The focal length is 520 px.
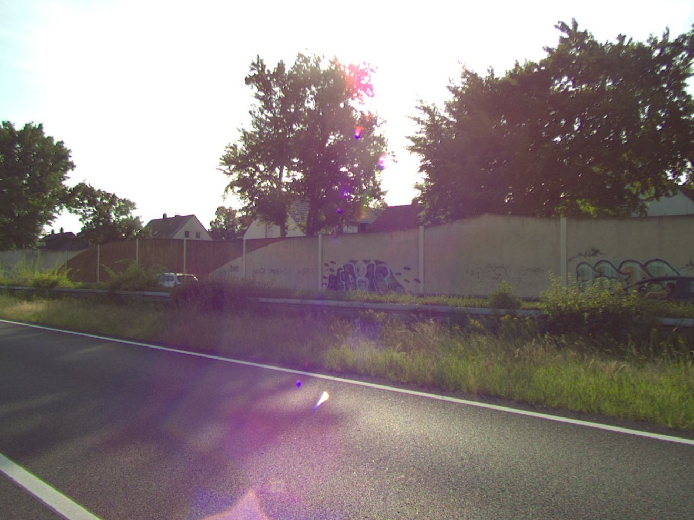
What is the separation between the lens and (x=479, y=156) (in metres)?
23.6

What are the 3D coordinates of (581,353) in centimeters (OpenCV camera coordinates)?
(323, 126, 742)

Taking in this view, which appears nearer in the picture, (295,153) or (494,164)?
(494,164)

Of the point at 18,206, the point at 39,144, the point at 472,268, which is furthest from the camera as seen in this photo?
the point at 39,144

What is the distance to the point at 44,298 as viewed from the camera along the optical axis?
18415mm

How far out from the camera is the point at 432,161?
22.9 m

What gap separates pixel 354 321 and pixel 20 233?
66740 millimetres

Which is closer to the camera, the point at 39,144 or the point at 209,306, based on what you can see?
the point at 209,306

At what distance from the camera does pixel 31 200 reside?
6820 centimetres

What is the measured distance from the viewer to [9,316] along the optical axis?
1574 cm

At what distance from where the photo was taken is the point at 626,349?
725cm

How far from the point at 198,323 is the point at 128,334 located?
173 centimetres

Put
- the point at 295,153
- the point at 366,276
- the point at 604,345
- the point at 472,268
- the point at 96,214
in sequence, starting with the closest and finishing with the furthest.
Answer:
the point at 604,345, the point at 472,268, the point at 366,276, the point at 295,153, the point at 96,214

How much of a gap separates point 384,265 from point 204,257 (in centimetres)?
1371

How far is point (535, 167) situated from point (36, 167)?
63.2 m

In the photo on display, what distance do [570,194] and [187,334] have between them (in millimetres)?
19454

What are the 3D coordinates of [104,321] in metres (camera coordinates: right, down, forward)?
(-6.05, 1.50, 12.85)

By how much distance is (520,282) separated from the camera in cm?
2083

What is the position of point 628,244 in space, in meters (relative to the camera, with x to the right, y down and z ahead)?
(9.69, -0.52, 18.58)

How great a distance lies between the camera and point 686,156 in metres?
19.8

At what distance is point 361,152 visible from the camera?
3493 centimetres

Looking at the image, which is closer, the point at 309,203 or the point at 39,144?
the point at 309,203

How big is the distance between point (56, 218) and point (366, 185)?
4897 centimetres
